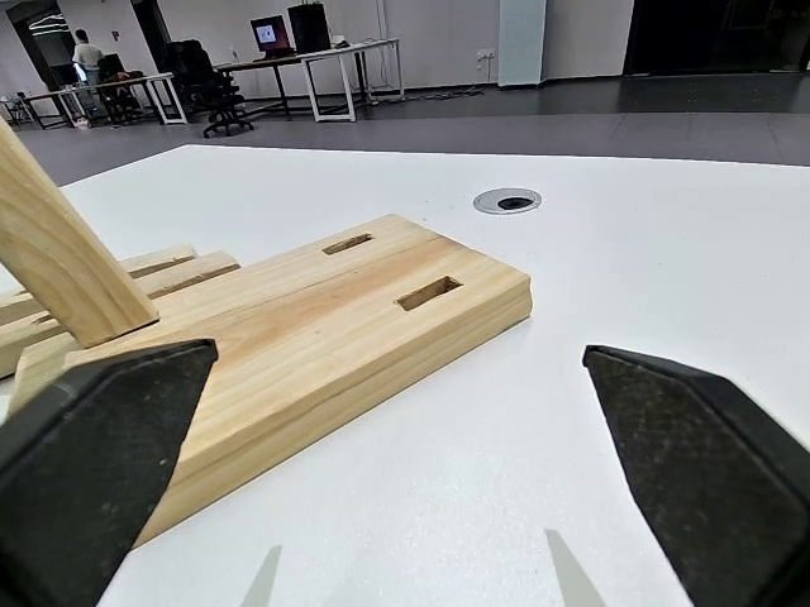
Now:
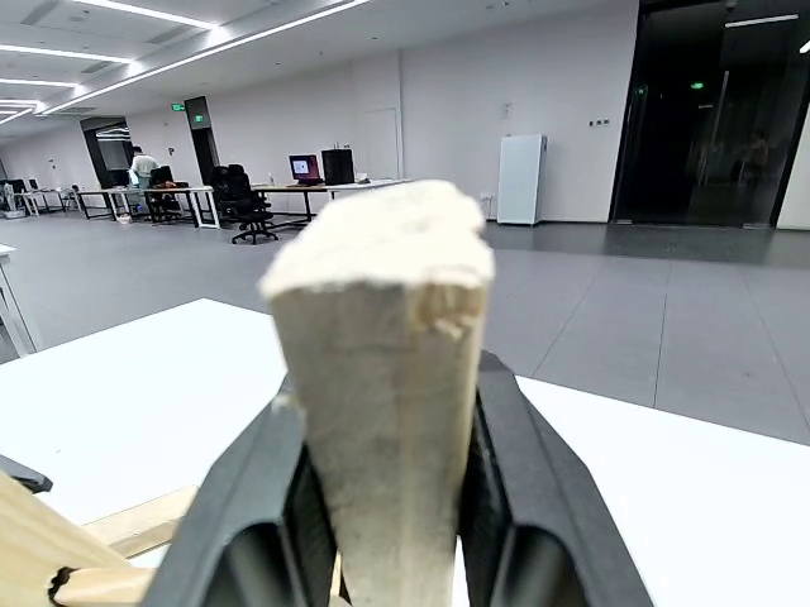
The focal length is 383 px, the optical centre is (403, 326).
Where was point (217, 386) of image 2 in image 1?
[225, 202]
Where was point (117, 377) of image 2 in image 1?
[109, 210]
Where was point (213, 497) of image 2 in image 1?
on the gripper
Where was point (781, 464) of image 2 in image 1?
out of view
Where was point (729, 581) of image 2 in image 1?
out of view
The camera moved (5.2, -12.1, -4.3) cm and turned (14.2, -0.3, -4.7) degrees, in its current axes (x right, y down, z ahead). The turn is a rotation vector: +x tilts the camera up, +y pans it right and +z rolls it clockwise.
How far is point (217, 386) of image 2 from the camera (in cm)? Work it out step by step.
Match in image 1: (225, 202)
Lens distortion: small
Without the rotation = (225, 202) rotated by (-14.2, 0.3, 4.7) degrees = (243, 288)
Parallax in y = 288 - 386 = -98 px
Pixels from centre = 288 - 326 = -38 px
Depth = (focal length * move down - pixels from centre * move ahead) / parallax = (383 * (-12.1) - (-38) * (-4.3)) / (-98) = (-4634.3 - 163.4) / (-98) = -4797.7 / (-98) = 49.0 cm
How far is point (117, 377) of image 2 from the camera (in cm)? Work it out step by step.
Match in image 1: (109, 210)
Lens distortion: small
Without the rotation = (109, 210) rotated by (-14.2, 0.3, 4.7) degrees = (133, 286)
Parallax in y = 286 - 377 = -91 px
Pixels from centre = 286 - 326 = -40 px
Depth = (focal length * move down - pixels from centre * move ahead) / parallax = (383 * (-12.1) - (-40) * (-4.3)) / (-91) = (-4634.3 - 172) / (-91) = -4806.3 / (-91) = 52.8 cm
